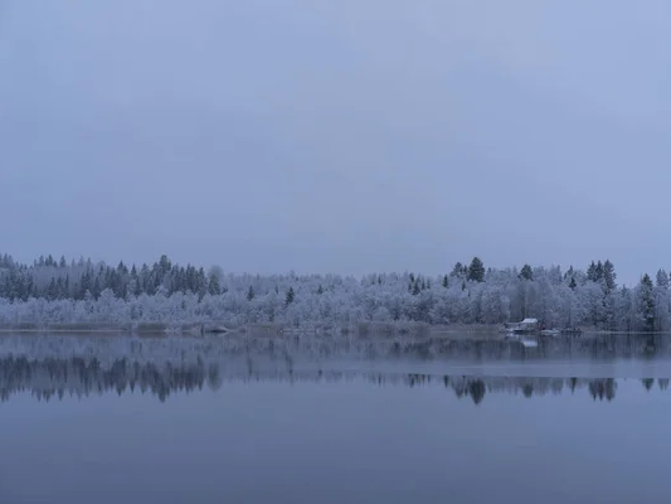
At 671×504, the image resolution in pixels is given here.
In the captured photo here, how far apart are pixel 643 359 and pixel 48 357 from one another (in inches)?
1544

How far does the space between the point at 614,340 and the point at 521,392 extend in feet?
163

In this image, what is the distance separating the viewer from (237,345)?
216 ft

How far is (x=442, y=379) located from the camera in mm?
33594

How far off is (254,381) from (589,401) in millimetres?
14862

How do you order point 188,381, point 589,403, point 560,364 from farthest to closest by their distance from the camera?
point 560,364, point 188,381, point 589,403

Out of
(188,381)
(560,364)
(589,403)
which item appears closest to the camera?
(589,403)

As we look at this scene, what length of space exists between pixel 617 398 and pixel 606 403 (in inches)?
60.7

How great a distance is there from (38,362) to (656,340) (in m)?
59.4

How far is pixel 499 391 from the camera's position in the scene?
29372mm

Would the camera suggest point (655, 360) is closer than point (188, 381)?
No

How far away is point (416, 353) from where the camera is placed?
2128 inches

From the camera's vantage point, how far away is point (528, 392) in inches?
1141

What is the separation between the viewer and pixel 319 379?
1342 inches

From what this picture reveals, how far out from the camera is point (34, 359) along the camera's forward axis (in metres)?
46.7

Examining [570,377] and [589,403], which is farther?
[570,377]

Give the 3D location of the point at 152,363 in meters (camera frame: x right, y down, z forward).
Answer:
(-10.82, 6.61, 43.16)

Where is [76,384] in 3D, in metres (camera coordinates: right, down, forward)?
(-11.50, 5.89, 32.36)

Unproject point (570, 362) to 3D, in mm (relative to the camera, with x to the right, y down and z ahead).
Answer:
(14442, 6764, 44156)

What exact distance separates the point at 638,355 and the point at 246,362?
1063 inches

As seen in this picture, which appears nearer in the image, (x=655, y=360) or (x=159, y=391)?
(x=159, y=391)

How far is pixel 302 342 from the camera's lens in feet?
244

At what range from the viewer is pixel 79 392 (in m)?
29.8
